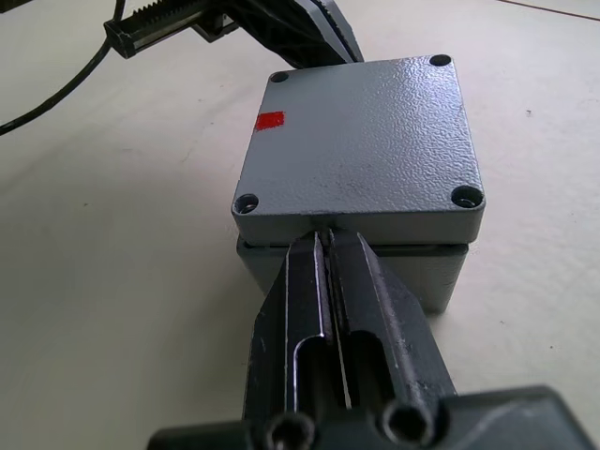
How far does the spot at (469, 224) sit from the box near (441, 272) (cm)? About 2.5 centimeters
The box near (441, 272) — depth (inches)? About 4.5 inches
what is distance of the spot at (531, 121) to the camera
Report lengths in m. About 0.199 meters
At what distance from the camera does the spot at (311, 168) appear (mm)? About 110 millimeters
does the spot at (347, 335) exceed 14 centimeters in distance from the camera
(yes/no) No
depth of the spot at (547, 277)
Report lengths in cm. About 14.7 centimeters
